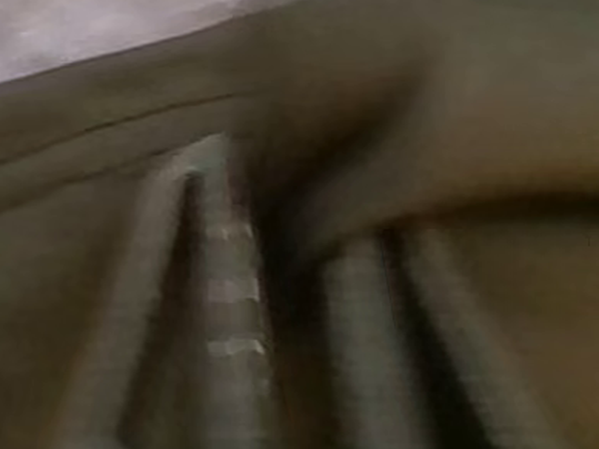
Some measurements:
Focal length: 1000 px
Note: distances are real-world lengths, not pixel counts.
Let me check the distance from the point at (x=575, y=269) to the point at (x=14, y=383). The distance is about 3 inches.
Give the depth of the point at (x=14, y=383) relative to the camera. About 5 inches from the camera.
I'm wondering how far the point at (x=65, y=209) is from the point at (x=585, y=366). I get 3 inches.
